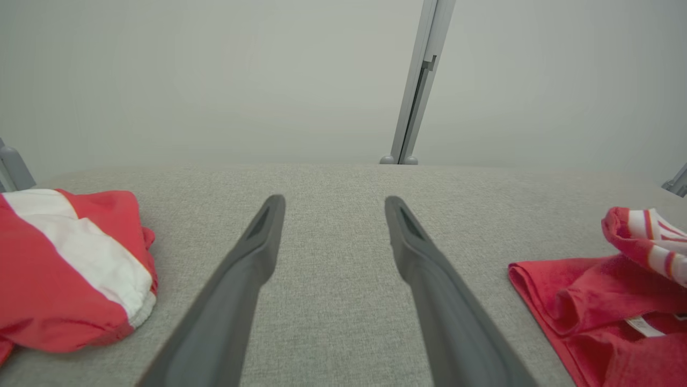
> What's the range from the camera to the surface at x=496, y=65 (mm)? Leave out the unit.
646
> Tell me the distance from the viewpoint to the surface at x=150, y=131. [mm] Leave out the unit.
644
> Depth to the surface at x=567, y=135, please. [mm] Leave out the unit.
776
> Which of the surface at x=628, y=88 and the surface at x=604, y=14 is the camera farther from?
surface at x=628, y=88
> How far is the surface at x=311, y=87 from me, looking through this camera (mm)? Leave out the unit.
629
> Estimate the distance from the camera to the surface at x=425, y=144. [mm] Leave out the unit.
753
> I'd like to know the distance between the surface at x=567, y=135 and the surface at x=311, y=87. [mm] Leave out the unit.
774
